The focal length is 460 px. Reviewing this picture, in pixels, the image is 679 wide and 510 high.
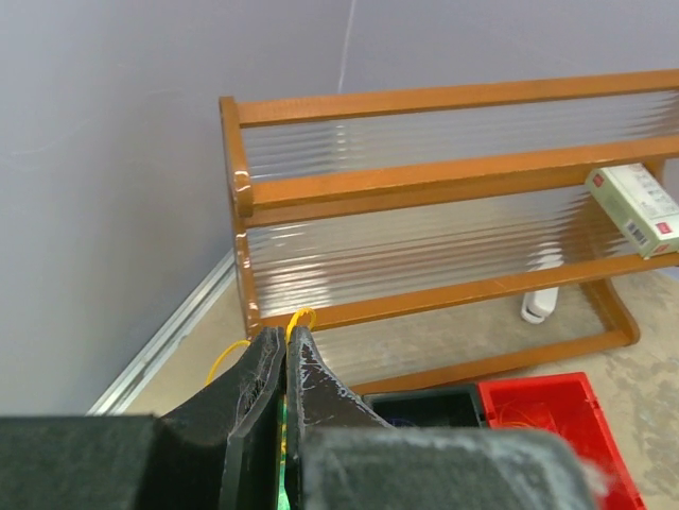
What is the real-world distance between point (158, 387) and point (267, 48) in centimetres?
41.0

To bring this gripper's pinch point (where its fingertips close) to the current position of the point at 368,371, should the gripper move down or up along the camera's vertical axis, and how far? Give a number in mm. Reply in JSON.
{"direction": "down", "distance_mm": 116}

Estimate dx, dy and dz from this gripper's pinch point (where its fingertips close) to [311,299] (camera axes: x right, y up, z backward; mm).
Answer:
(-11, -16, -296)

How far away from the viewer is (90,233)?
15.77 inches

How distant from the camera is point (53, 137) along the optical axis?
321 millimetres

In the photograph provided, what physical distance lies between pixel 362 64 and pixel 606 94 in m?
0.387

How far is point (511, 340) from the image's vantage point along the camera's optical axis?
0.608 metres

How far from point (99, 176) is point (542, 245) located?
1.501 feet

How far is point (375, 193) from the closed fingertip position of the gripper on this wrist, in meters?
0.204

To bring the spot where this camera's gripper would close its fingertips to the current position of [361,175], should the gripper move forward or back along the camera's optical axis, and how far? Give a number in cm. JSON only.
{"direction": "forward", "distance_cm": 18.9}

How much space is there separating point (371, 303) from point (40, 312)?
30.0 cm

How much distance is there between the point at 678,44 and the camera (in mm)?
510

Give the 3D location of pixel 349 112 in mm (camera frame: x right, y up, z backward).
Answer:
(8, 116, -374)

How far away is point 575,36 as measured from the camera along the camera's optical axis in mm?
552

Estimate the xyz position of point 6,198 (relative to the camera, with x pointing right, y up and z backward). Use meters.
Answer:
(-0.237, 0.041, -0.309)

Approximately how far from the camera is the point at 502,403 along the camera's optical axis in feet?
1.681

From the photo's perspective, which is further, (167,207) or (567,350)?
(567,350)

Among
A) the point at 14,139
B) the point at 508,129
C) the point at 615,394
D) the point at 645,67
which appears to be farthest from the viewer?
the point at 615,394

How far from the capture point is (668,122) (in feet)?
1.522

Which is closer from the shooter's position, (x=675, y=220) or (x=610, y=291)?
(x=675, y=220)

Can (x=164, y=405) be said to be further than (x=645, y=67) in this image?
No

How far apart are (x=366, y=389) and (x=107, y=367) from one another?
308mm

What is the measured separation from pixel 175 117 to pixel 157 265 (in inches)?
7.05

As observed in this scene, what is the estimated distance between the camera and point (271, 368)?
0.102 metres

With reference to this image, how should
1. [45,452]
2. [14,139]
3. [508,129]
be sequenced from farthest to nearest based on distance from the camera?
[508,129] > [14,139] > [45,452]

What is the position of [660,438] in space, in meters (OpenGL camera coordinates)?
(0.385, -0.220, -0.564)

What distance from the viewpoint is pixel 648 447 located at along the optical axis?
55.6cm
